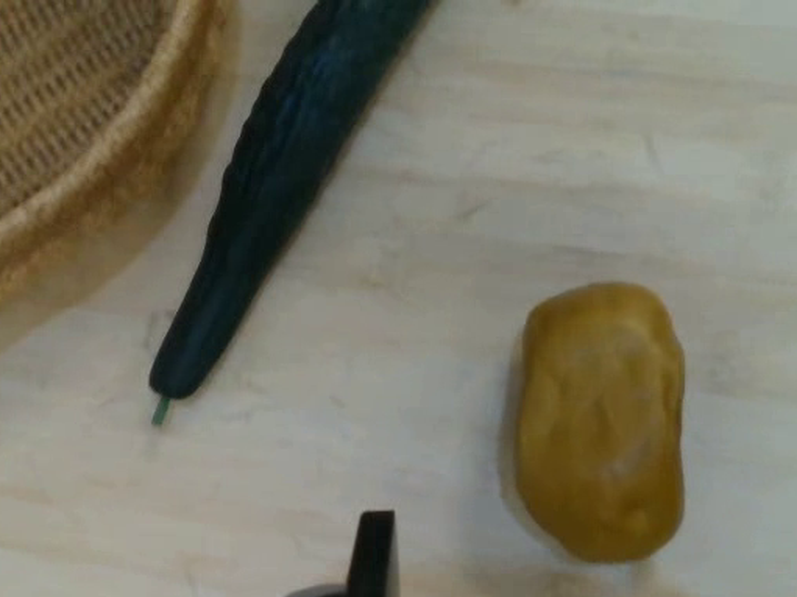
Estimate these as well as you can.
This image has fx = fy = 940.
<question>Sanity check: how long is the yellow-brown potato really (millimeters)? No need to be exact.</question>
<answer>Somewhere around 91 mm.</answer>
<question>the yellow-brown potato, width
Report lengths in millimeters. No need to be exact.</question>
<answer>roughly 52 mm</answer>
<question>I'd like the distance from the camera to the wooden cutting board. Report lengths in millimeters. No need to be exact.</question>
<answer>Approximately 359 mm.</answer>
<question>What is the direct line distance between the yellow-brown potato located at (604, 370) and the long dark cucumber located at (326, 77) (millimeters)? No need to be exact.</question>
<answer>It comes to 151 mm.</answer>
<question>Of the two, the long dark cucumber and the yellow-brown potato, which one is farther back?</question>
<answer>The long dark cucumber is the farther one.</answer>
